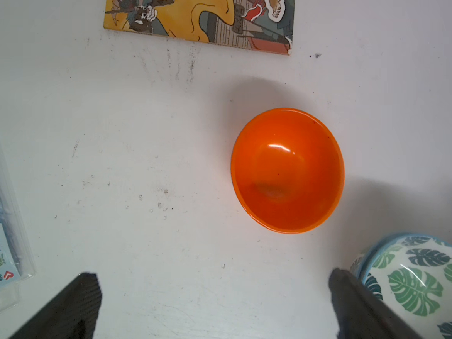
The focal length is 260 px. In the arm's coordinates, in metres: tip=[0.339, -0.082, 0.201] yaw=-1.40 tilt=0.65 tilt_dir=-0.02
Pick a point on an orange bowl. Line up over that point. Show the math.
Orange bowl: pixel (286, 159)
Spot straight below the gripper: (192, 216)
Gap right in the picture ~ 0.105 m
Gap up in the picture ~ 0.057 m
Picture right, in the arm's axes = (cos(yaw), sin(yaw)) = (cos(-1.40), sin(-1.40)) = (0.170, -0.985)
Picture up, in the arm's axes = (-sin(yaw), cos(yaw)) = (0.985, 0.170)
Move = gap right * picture right + gap up * picture up = 0.105 * (0.170, -0.985) + 0.057 * (0.985, 0.170) = (0.074, -0.094) m
Goal = tip + move = (0.339, -0.082) + (0.074, -0.094) = (0.413, -0.176) m
Length of the move = sqrt(0.074**2 + (-0.094)**2) = 0.120 m
Lined up to begin with (within 0.02 m)? 0.120 >= 0.02, so no
